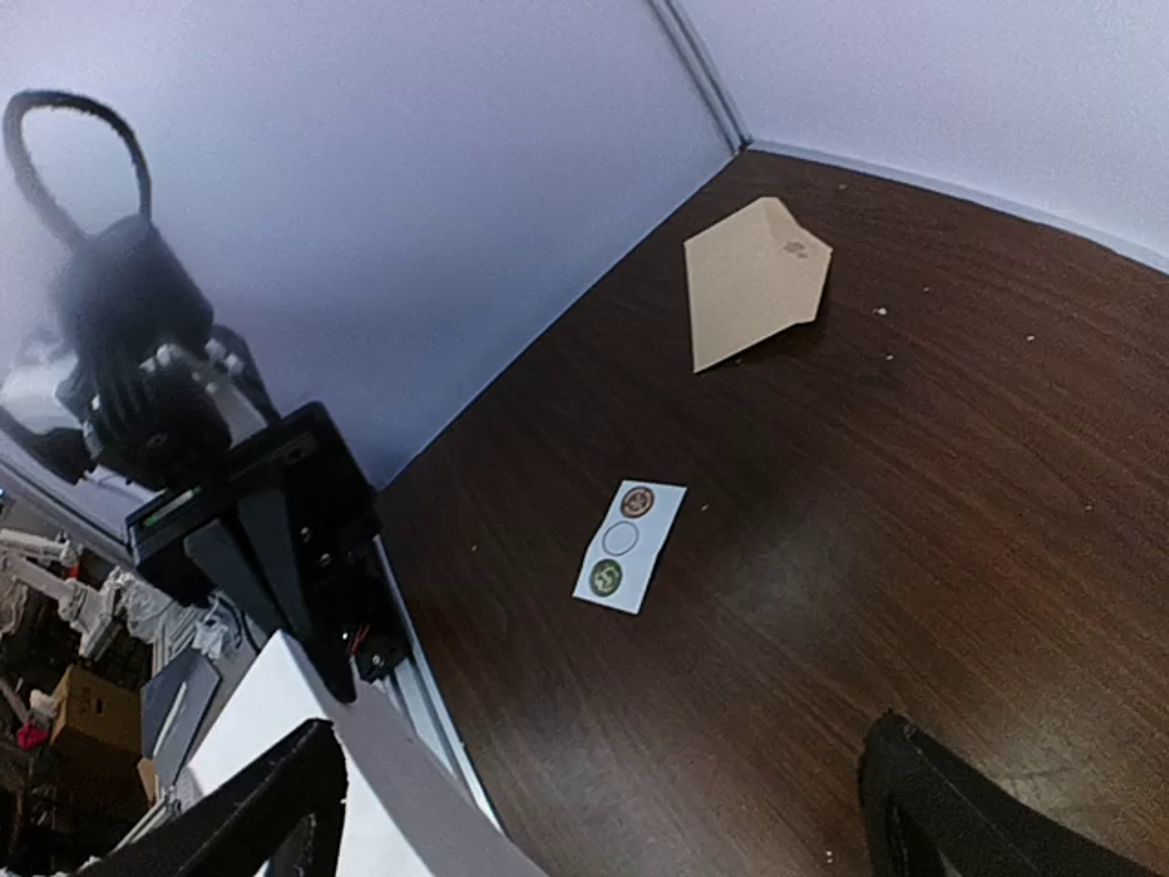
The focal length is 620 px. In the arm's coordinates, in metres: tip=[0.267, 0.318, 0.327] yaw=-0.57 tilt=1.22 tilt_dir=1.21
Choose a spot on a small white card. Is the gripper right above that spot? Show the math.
Small white card: at (631, 538)
Spot straight below the gripper: (865, 836)
Offset right in the picture ≈ -0.142 m
Offset up in the picture ≈ 0.264 m
Picture right, in the arm's axes = (cos(yaw), sin(yaw)) = (cos(-0.57), sin(-0.57)) = (0.842, -0.540)
Picture up, in the arm's axes = (-sin(yaw), cos(yaw)) = (0.540, 0.842)
Move = offset right · picture right + offset up · picture up = -0.142 · (0.842, -0.540) + 0.264 · (0.540, 0.842) = (0.023, 0.299) m
New position = tip + move = (0.267, 0.318) + (0.023, 0.299) = (0.290, 0.617) m
Distance to move = √(0.023² + 0.299²) = 0.300 m
Lined up (within 0.02 m)? 0.300 ≥ 0.02, so no
